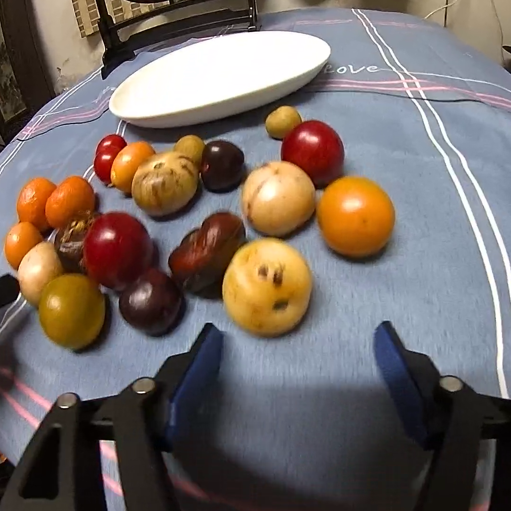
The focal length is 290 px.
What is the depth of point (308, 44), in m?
0.289
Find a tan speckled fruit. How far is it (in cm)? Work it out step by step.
Position in the image: (277, 201)
Endpoints: (257, 168), (297, 227)
Size in the image = √((297 − 257)² + (227 − 168)²) = 71 px
Real size ≈ 3.7 cm
Distance = focal length × real size / size in the image = 290 × 3.7 / 71 = 15.1 cm
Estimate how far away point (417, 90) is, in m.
0.242
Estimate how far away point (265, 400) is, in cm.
10.5
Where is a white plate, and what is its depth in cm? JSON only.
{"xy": [214, 78], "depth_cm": 29.0}
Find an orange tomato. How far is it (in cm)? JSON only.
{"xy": [133, 153], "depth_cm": 17.2}
